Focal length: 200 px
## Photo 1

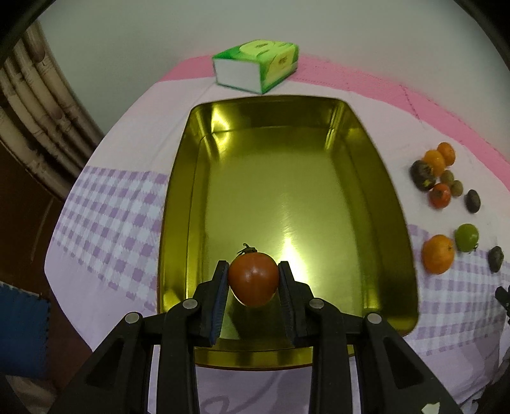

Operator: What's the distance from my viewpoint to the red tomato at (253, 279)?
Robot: The red tomato at (253, 279) sits about 103mm away.
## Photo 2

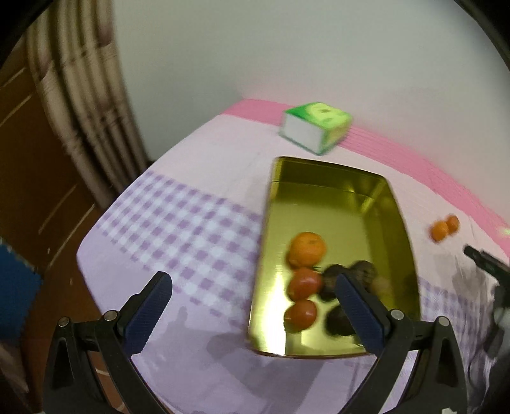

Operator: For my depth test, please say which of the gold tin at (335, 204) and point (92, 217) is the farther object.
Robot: The farther one is point (92, 217).
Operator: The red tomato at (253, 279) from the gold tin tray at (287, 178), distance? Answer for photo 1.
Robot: Roughly 119mm.
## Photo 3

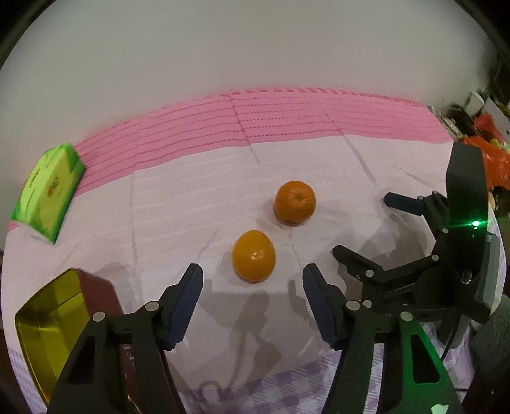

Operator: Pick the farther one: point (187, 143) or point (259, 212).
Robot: It would be point (187, 143).
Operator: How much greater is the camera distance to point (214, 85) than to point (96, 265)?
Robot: Looks like 122mm.
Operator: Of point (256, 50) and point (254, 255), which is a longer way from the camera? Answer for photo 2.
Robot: Looks like point (256, 50).
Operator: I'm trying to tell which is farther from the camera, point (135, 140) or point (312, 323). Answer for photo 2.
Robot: I'd go with point (135, 140).
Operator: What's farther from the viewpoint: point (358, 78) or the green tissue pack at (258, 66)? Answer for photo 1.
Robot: My answer is point (358, 78).
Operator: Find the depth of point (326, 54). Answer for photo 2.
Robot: 338mm from the camera.
